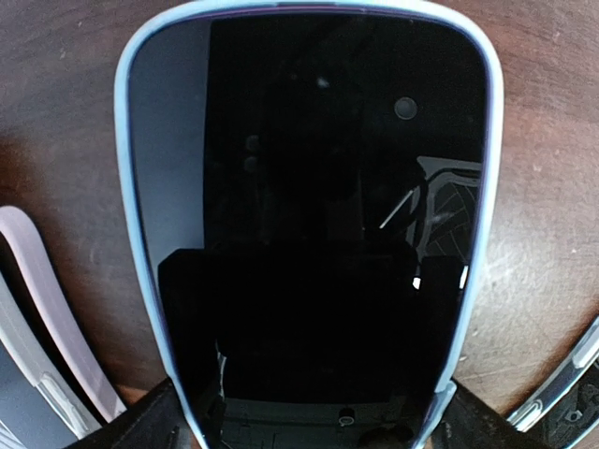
Range to the point at (510, 345), in mm? Just the number. -> 85
Is the point at (278, 202) more than 30 millimeters from where the picture was taken? -> Yes.
Tell me how far into the scene the point at (251, 415) sits, measured from the camera. Give it in mm. Just the number. -> 82
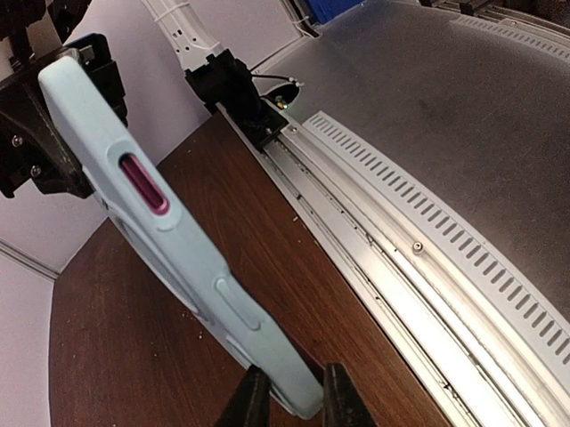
Range to the point at (540, 166), in mm? Just the number. -> 238
Is the point at (378, 218) more than 500 millimeters from where the picture was taken? -> No.
Tell me how far into the scene the point at (247, 266) sits, measured from the camera. Give it in mm. Just the number. -> 365
